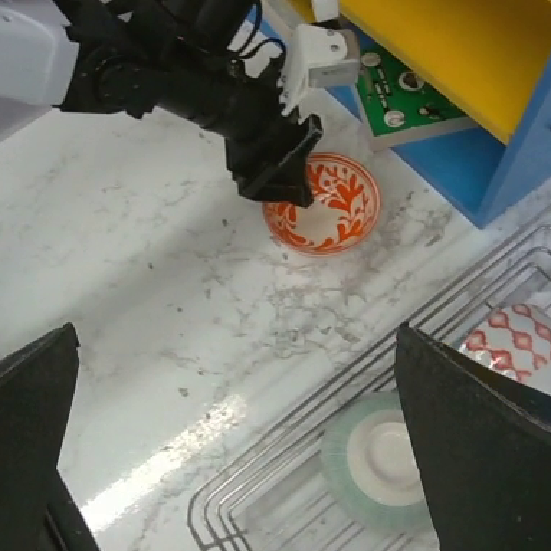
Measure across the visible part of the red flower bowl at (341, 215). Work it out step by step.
Physical span: about 10.8 cm
Edges: (290, 246), (364, 168)
Span in the image = sqrt((364 - 290)^2 + (246 - 168)^2) = 108 px
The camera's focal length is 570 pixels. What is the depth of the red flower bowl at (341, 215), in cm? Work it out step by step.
Depth = focal length * physical span / span in the image = 570 * 10.8 / 108 = 57.0 cm
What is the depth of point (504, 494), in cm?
8.8
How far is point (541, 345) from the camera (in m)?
0.399
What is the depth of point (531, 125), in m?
0.429
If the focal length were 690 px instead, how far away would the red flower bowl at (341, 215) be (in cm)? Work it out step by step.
Depth = focal length * physical span / span in the image = 690 * 10.8 / 108 = 69.0 cm
